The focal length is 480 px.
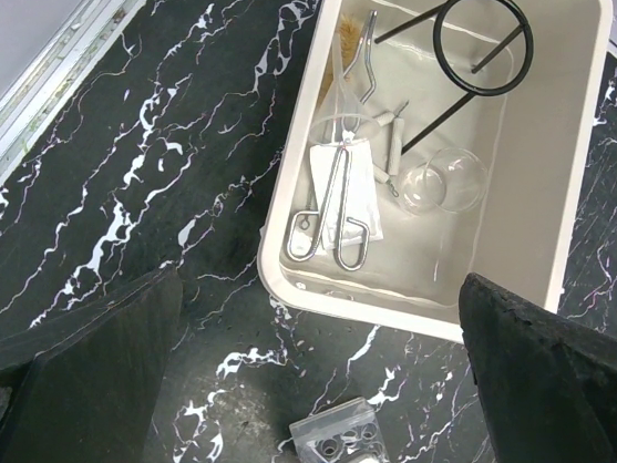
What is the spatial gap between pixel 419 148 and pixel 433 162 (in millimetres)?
20

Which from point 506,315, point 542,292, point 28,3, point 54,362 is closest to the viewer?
point 54,362

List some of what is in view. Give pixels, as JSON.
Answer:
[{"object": "clear glass dish", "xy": [440, 182]}, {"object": "small clear bag", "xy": [339, 442]}]

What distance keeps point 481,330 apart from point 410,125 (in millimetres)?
365

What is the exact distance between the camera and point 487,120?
46.0 centimetres

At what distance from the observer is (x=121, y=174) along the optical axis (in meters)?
0.43

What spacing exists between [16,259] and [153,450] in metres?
0.20

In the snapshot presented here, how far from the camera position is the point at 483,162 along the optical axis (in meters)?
0.45

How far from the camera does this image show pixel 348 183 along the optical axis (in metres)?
0.45

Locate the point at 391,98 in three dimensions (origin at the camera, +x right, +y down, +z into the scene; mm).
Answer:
(82, -130, 463)

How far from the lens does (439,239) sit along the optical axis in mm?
468

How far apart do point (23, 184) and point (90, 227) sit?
0.07 meters

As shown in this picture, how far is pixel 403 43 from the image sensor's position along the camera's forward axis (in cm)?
46.4

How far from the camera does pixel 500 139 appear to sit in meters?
0.44

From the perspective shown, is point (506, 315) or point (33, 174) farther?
point (33, 174)

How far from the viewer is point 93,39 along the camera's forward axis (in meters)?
0.42

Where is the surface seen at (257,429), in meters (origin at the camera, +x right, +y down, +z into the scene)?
(-0.046, 0.181, 0.440)

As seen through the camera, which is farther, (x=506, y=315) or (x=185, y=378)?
(x=185, y=378)
